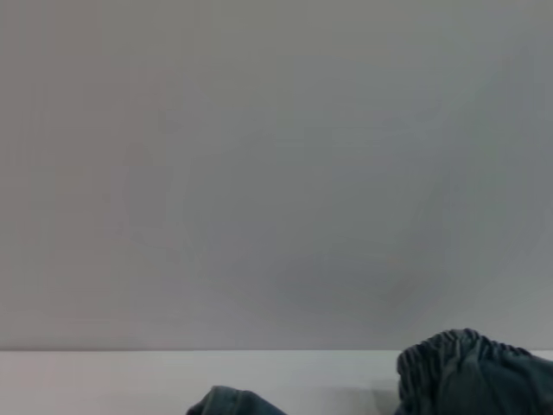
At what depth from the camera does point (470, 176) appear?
1.430ft

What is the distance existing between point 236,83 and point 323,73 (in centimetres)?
6.1

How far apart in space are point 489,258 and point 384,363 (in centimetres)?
13.7

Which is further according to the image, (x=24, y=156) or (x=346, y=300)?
(x=346, y=300)

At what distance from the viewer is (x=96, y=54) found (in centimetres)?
30.8

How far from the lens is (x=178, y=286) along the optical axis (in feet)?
1.326

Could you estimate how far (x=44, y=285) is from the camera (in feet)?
1.214

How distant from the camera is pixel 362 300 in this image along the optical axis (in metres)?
0.468

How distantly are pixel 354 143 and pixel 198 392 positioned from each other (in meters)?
0.219

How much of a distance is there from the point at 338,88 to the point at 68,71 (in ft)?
0.568

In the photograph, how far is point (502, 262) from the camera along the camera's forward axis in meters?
0.495

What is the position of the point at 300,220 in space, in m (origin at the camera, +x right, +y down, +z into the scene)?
(0.023, 0.008, 0.408)

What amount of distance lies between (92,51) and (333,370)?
31.9 cm

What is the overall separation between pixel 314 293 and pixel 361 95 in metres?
0.172

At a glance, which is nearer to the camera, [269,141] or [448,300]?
[269,141]

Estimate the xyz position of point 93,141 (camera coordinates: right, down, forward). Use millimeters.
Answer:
(-111, -43, 331)

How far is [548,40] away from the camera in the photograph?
1.293 ft

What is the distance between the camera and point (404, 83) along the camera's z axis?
1.239 feet

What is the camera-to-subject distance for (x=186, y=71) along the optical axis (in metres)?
0.328

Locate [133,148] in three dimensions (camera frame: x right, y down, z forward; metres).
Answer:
(-0.089, -0.040, 0.341)

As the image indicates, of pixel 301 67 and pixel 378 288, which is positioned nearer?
pixel 301 67
